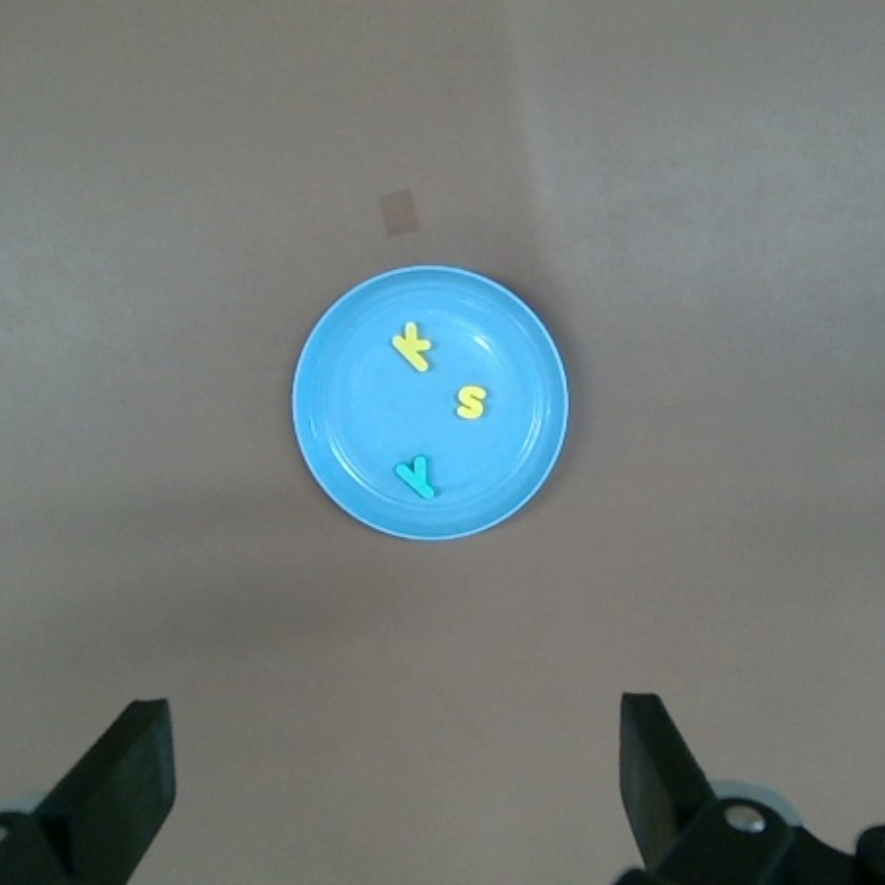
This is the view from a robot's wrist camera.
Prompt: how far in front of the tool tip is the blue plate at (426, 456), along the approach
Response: 40.3 cm

